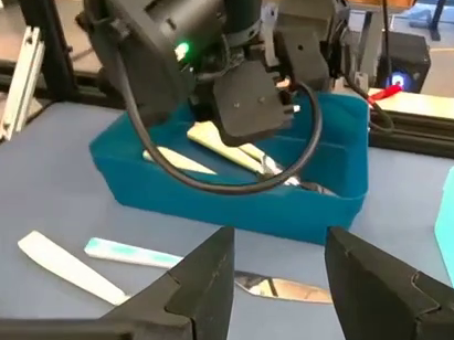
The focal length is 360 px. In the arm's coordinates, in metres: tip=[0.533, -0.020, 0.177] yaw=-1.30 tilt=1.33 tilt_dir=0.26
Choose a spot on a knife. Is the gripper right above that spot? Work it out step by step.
Knife: pixel (264, 286)
Where the gripper would land: below the image
Error right in the image ~ 0.004 m
Error up in the image ~ 0.119 m
Image right, in the arm's axes = (cos(yaw), sin(yaw)) = (cos(-1.30), sin(-1.30)) = (0.267, -0.964)
Image up, in the arm's axes = (-sin(yaw), cos(yaw)) = (0.964, 0.267)
Move = error right * image right + error up * image up = 0.004 * (0.267, -0.964) + 0.119 * (0.964, 0.267) = (0.116, 0.028) m
Target = tip + move = (0.533, -0.020) + (0.116, 0.028) = (0.649, 0.008) m
Distance to move = sqrt(0.116**2 + 0.028**2) = 0.119 m
Lined up (within 0.02 m)? 0.119 >= 0.02, so no
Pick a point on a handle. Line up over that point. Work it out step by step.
Handle: pixel (103, 248)
Where the gripper would land: below the image
Error right in the image ~ -0.139 m
Error up in the image ~ 0.152 m
Image right, in the arm's axes = (cos(yaw), sin(yaw)) = (cos(-1.30), sin(-1.30)) = (0.267, -0.964)
Image up, in the arm's axes = (-sin(yaw), cos(yaw)) = (0.964, 0.267)
Move = error right * image right + error up * image up = -0.139 * (0.267, -0.964) + 0.152 * (0.964, 0.267) = (0.109, 0.175) m
Target = tip + move = (0.533, -0.020) + (0.109, 0.175) = (0.642, 0.155) m
Distance to move = sqrt(0.109**2 + 0.175**2) = 0.206 m
Lined up before moving (within 0.02 m)? 0.206 >= 0.02, so no
